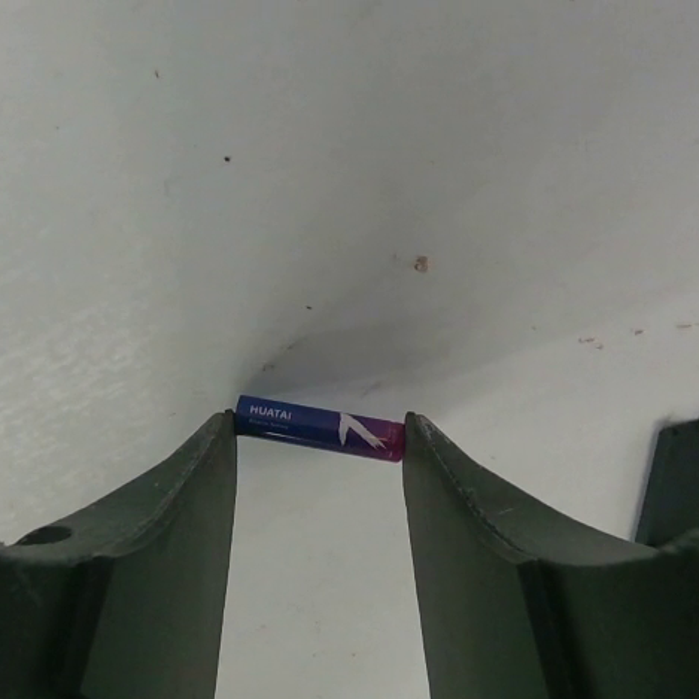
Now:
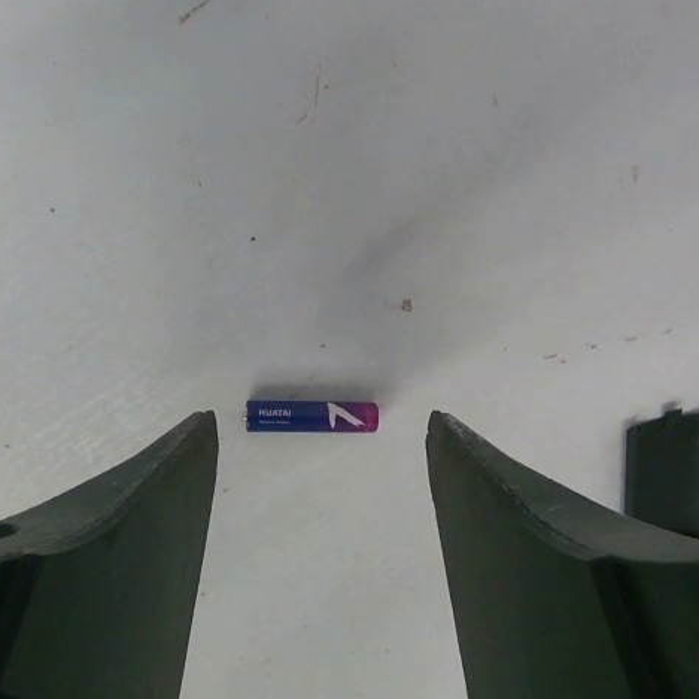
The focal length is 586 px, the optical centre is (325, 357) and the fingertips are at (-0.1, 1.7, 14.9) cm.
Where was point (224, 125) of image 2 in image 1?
out of view
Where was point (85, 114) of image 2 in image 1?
out of view
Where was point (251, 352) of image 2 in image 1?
[219, 309]
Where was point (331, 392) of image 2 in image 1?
[322, 375]
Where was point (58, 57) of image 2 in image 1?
out of view
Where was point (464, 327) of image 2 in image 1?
[489, 296]
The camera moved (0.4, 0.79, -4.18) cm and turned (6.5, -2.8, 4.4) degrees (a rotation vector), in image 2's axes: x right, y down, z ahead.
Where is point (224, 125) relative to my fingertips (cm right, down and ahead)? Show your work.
In image 1: out of view, so can't triangulate
Depth by eye: about 16.6 cm
Right of the camera = (x - centre x) * depth / focal length = (224 - 325) * 16.6 / 586 = -2.9 cm
Down from the camera = (y - centre y) * depth / focal length = (125 - 357) * 16.6 / 586 = -6.6 cm
Offset = (right, down, depth) - fingertips = (-2.9, -6.6, 16.6) - (-0.1, 1.7, 14.9) = (-2.8, -8.3, 1.7) cm
If I closed now, would that point be between the fingertips? no
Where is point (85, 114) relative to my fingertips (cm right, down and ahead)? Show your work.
In image 1: out of view, so can't triangulate
Depth by eye: about 15.9 cm
Right of the camera = (x - centre x) * depth / focal length = (85 - 325) * 15.9 / 586 = -6.5 cm
Down from the camera = (y - centre y) * depth / focal length = (114 - 357) * 15.9 / 586 = -6.6 cm
Offset = (right, down, depth) - fingertips = (-6.5, -6.6, 15.9) - (-0.1, 1.7, 14.9) = (-6.4, -8.3, 1.0) cm
If I closed now, would that point be between the fingertips? no
